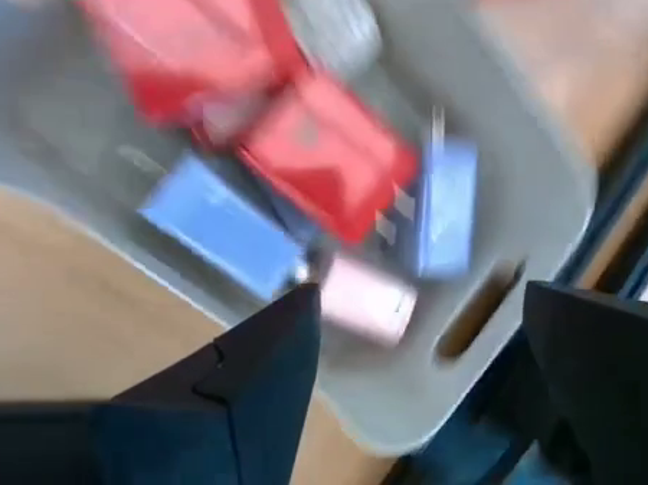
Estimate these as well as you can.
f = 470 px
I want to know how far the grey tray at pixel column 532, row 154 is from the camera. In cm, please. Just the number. 20.1
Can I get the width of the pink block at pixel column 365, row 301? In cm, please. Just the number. 2.9
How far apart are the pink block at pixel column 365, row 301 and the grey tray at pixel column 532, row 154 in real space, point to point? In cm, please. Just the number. 9.5
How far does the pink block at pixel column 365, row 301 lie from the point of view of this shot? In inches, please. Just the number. 7.7
